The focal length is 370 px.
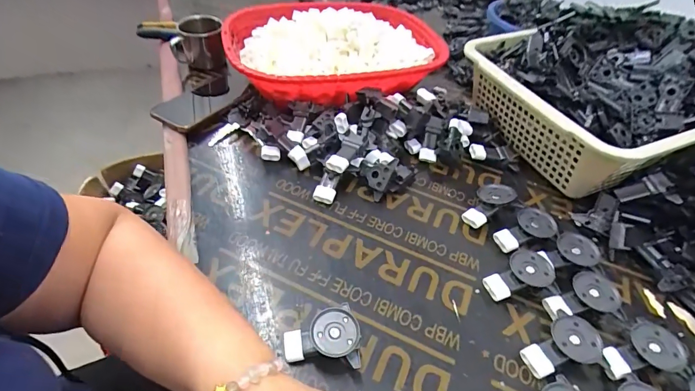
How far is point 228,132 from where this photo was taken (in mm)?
542

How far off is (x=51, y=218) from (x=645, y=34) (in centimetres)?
74.3

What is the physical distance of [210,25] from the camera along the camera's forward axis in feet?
2.246

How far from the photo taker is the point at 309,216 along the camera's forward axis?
456 mm

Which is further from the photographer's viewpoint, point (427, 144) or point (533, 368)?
point (427, 144)

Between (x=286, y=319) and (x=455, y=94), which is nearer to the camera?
(x=286, y=319)

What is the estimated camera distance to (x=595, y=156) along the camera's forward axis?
0.442 m

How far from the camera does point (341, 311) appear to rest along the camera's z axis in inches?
13.62

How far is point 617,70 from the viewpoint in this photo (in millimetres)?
531

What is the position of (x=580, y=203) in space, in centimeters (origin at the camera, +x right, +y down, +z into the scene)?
(30.6, 1.1, 50.5)

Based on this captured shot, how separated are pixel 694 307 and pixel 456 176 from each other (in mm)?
284

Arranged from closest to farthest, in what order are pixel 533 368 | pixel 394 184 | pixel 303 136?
1. pixel 533 368
2. pixel 394 184
3. pixel 303 136

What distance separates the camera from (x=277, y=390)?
252mm

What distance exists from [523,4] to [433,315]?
2.248 ft

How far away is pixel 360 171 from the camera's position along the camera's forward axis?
1.613ft

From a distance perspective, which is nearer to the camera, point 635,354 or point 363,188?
point 635,354

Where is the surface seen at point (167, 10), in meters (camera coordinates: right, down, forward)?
(-0.413, -0.424, 0.837)

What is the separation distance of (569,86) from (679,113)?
0.130 metres

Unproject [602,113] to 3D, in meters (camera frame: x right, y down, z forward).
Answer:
(0.332, -0.107, 0.497)

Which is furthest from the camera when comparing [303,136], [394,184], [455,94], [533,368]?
[455,94]

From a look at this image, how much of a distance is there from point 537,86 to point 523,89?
19 millimetres

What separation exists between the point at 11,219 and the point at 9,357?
92 mm

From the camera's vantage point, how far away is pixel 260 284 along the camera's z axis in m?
0.385
